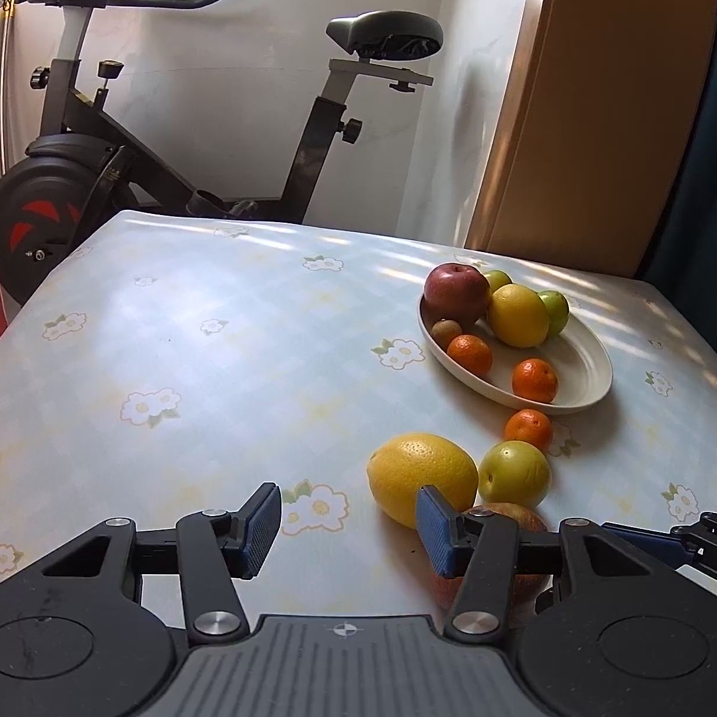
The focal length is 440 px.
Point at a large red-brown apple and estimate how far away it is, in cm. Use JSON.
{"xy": [457, 292], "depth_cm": 36.0}
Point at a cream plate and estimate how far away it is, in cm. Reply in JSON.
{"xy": [578, 356], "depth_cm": 39.8}
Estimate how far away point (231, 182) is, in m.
1.070
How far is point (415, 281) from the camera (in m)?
0.474
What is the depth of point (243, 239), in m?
0.498
